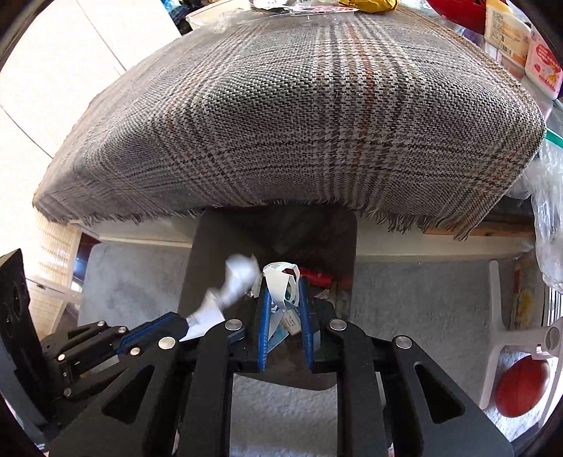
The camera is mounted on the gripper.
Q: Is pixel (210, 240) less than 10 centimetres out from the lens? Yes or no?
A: no
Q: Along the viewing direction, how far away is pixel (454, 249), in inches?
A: approx. 13.2 inches
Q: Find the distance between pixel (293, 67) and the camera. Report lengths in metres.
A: approx. 0.095 metres
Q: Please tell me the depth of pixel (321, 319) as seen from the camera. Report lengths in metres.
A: approx. 0.083 metres
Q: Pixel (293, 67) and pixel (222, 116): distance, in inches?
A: approx. 2.0 inches
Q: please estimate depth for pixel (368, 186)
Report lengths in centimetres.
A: approx. 16.1 centimetres
